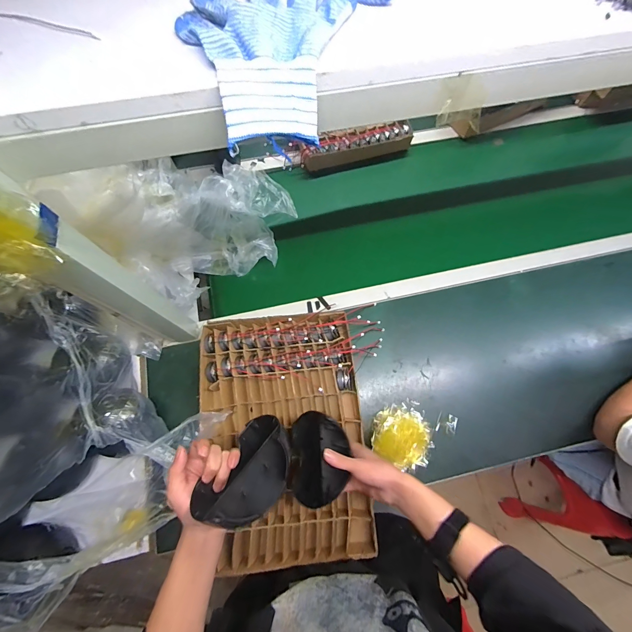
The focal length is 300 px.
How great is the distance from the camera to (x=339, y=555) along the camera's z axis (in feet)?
1.754

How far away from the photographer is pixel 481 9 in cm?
29.2

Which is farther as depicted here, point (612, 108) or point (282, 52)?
point (612, 108)

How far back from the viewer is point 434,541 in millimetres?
409

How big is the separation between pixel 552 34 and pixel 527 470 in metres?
1.440

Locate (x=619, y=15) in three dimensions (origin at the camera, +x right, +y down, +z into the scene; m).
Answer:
(0.280, -0.277, 0.279)

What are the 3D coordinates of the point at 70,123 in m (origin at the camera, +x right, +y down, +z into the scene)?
(-0.195, -0.152, 0.240)

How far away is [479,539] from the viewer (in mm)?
374

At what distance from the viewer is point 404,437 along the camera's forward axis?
56.1cm

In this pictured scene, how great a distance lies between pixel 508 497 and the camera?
3.876ft

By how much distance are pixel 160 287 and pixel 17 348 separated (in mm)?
267

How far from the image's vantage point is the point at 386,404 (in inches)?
25.77

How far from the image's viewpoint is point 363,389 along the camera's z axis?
65.8cm

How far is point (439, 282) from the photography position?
72.4 cm

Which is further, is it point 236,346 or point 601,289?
point 601,289

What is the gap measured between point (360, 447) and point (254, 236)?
0.517 metres

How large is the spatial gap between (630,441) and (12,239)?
35.71 inches

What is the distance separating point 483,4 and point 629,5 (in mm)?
129

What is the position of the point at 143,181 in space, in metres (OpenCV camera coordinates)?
(-0.408, -0.319, 0.719)

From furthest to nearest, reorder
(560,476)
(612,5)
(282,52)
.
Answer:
(560,476), (612,5), (282,52)

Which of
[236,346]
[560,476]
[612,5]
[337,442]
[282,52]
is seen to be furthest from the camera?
[560,476]

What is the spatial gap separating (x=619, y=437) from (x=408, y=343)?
0.399m

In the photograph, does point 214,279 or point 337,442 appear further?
point 214,279
